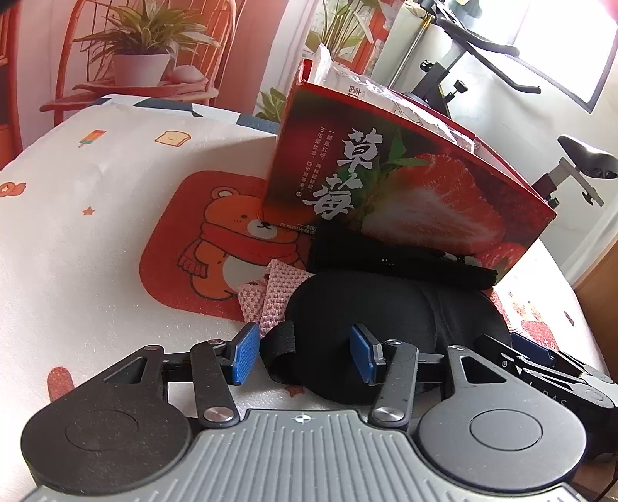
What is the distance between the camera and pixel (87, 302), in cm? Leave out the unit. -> 15.1
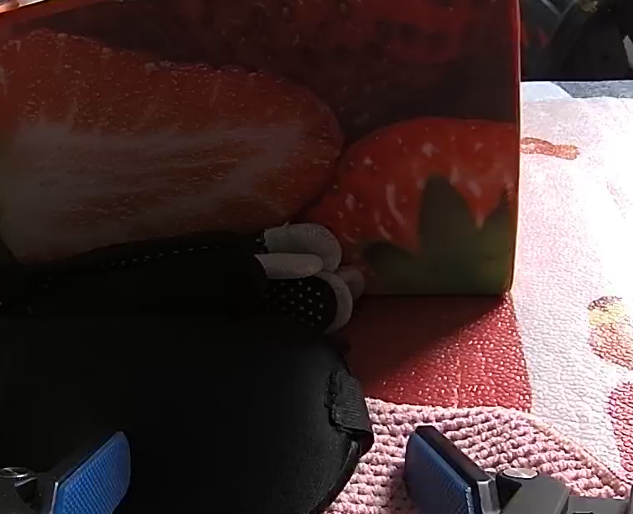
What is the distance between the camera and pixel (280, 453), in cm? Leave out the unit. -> 13.5
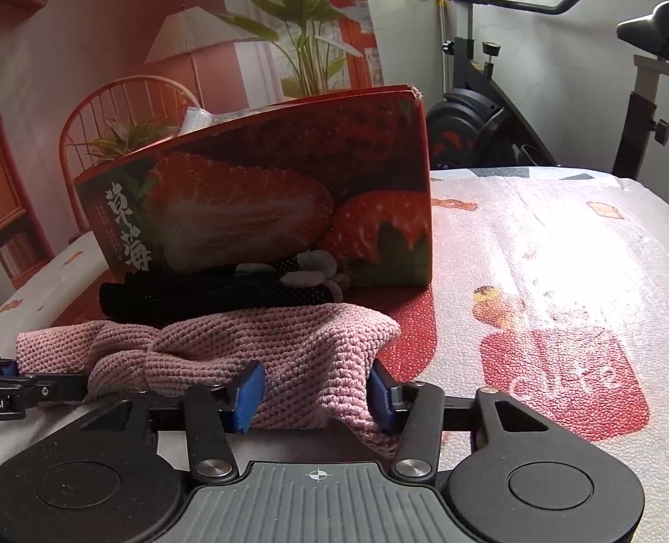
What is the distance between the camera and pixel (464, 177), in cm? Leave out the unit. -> 42.1
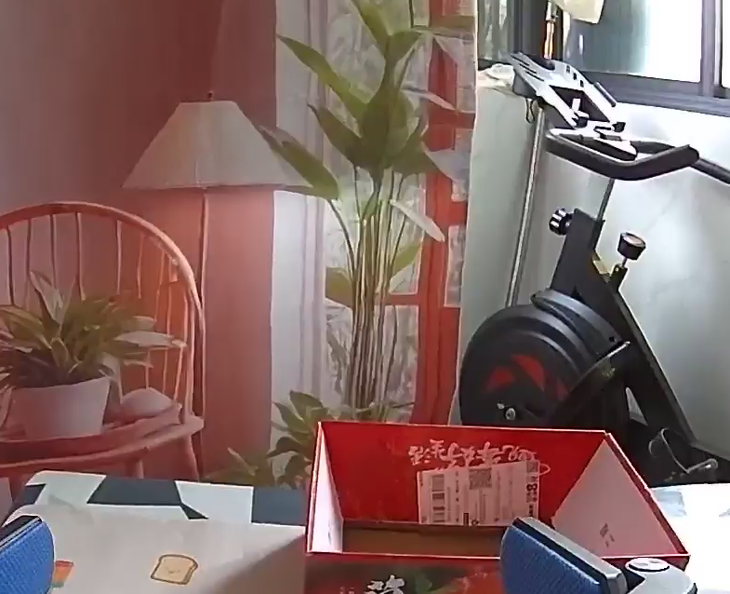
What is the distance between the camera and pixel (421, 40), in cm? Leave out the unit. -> 109.2
